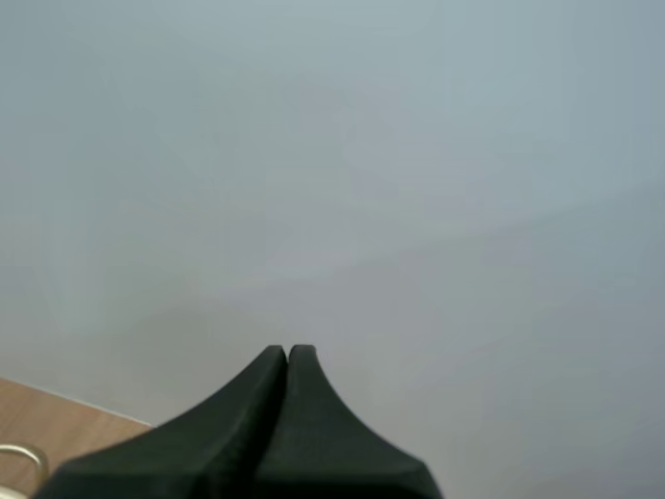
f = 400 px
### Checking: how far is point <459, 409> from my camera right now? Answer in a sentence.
Measured from the camera, point <459, 409> is 34.1 cm away.

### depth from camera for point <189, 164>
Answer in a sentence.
Point <189, 164> sits 26.8 cm from the camera.

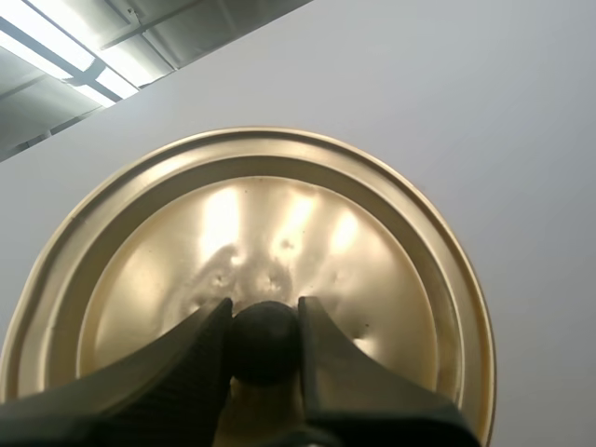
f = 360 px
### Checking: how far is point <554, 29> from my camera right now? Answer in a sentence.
Measured from the camera, point <554, 29> is 31.1 cm away.

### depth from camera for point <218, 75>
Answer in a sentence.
Point <218, 75> sits 31.7 cm from the camera.

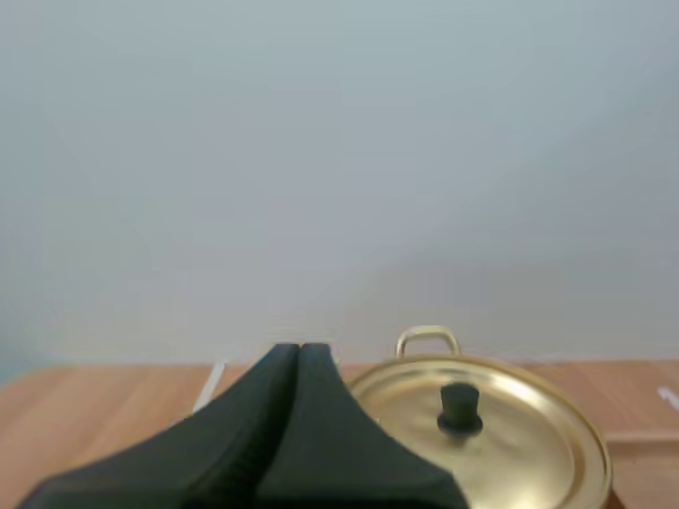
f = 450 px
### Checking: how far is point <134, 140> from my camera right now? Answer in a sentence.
Measured from the camera, point <134, 140> is 43.3 cm away.

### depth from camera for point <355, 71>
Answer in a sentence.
Point <355, 71> sits 39.5 cm from the camera.

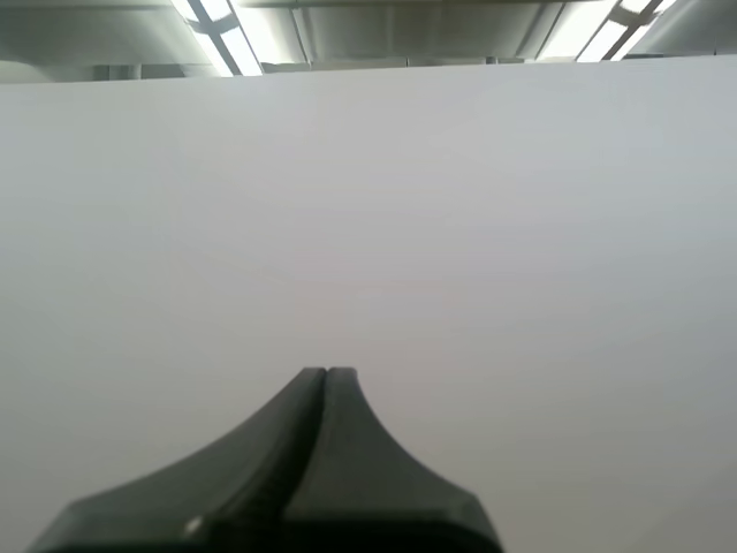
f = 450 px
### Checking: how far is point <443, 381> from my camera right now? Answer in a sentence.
Measured from the camera, point <443, 381> is 47.7 cm away.

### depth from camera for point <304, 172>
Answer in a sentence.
Point <304, 172> sits 53.5 cm from the camera.

